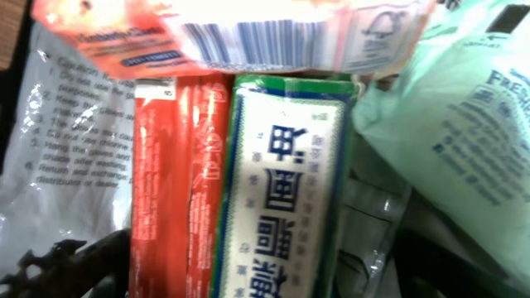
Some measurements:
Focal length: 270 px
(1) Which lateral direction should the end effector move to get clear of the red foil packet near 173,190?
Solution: right
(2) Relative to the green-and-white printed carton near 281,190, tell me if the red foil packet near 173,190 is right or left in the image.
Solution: left
